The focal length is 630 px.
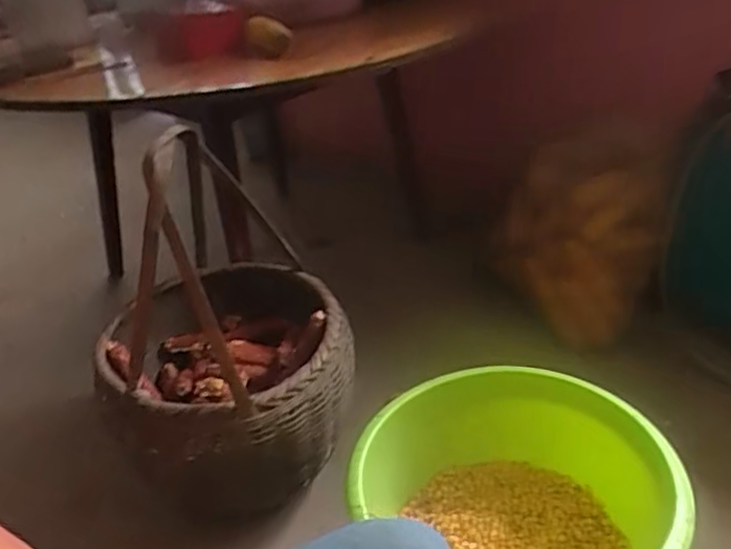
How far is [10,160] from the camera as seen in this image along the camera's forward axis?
4.897ft

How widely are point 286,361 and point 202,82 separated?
44.4 cm

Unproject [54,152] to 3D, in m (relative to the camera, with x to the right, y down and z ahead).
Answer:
(-0.743, -0.292, 1.500)

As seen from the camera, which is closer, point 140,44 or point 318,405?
point 318,405

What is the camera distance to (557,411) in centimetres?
80.7

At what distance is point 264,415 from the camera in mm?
834

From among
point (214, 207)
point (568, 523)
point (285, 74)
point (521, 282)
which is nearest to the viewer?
point (568, 523)

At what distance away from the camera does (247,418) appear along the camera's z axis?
828 mm

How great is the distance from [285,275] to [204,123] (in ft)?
0.922

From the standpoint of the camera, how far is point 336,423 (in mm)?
959

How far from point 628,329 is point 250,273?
78.6 cm

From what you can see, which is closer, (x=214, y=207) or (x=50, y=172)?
(x=214, y=207)

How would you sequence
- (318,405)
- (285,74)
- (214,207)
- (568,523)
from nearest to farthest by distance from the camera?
(568,523)
(318,405)
(285,74)
(214,207)

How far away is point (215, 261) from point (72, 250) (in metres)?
0.592

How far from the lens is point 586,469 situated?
818 millimetres

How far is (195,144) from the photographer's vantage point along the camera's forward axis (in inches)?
34.96

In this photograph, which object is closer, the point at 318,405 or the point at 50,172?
the point at 318,405

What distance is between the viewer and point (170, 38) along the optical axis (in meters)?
1.049

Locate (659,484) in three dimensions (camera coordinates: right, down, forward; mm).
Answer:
(360, 257, 768)

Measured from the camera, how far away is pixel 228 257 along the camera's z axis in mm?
1174

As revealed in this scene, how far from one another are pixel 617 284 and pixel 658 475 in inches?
24.77

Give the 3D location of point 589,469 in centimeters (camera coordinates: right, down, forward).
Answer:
(29.1, 25.4, 81.6)
